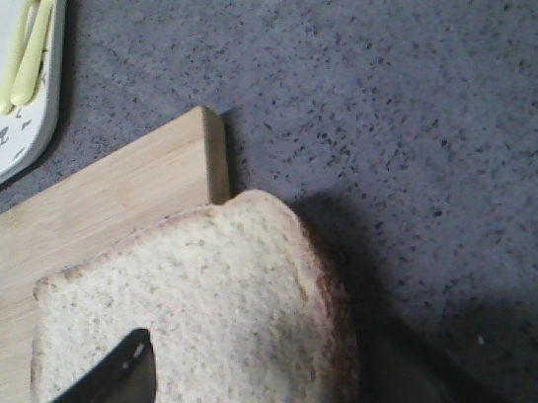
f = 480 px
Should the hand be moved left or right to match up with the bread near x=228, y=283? left
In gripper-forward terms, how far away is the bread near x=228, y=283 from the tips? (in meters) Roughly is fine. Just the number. 0.05
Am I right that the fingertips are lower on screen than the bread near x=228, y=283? yes
